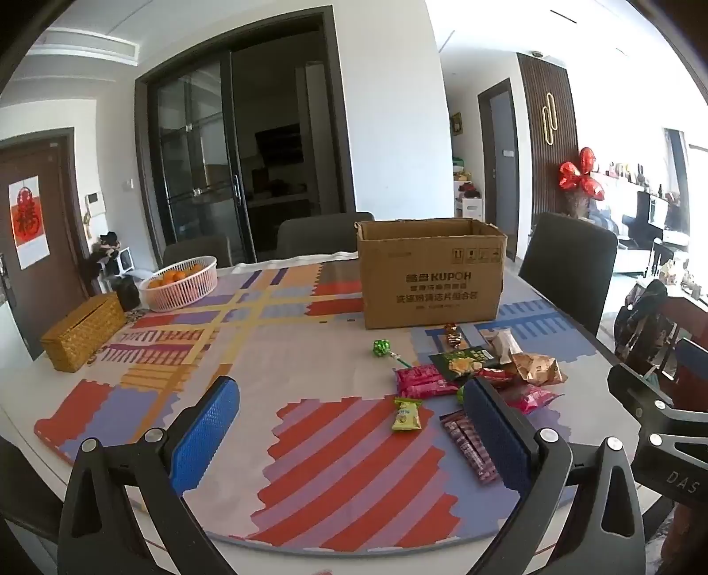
The camera depth at the point at (252, 518) is 18 centimeters.
A string stretched from the point at (310, 438) to the point at (546, 493) would measure 27 centimeters.
The point at (546, 493) lies at roughly 4 centimeters from the camera.
Seen from the camera, the point at (511, 495) lies at a depth of 17 centimeters.
The estimated distance from the point at (511, 495) to the point at (138, 204) is 241 centimeters.
The point at (138, 204) lies at roughly 152 centimeters from the camera.
The estimated distance from the point at (271, 164) to the point at (252, 518) is 344 centimeters.
